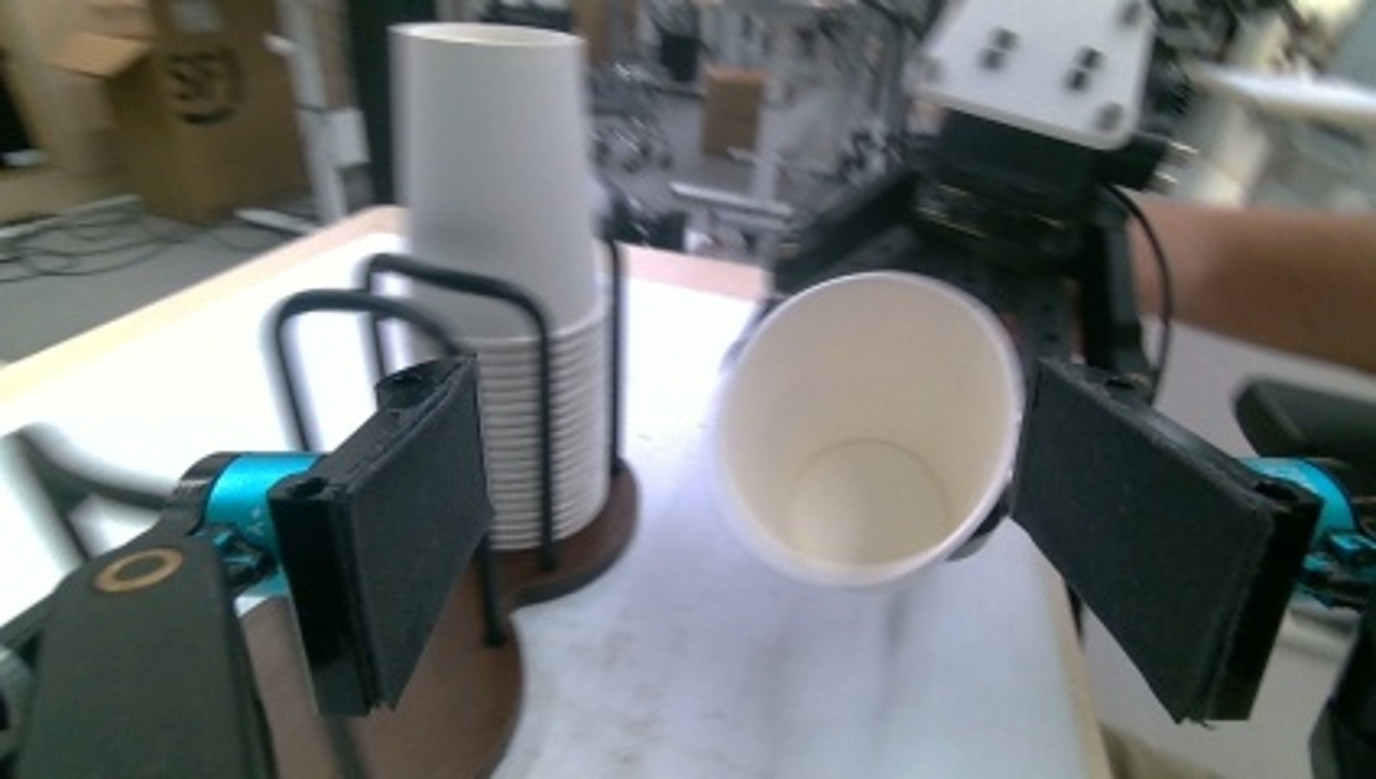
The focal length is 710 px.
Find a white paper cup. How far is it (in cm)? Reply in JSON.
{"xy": [488, 108], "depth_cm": 20.4}
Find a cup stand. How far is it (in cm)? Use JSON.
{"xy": [442, 738], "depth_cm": 21.0}
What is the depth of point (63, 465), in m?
0.127
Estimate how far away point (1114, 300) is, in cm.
19.4
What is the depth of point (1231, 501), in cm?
6.7
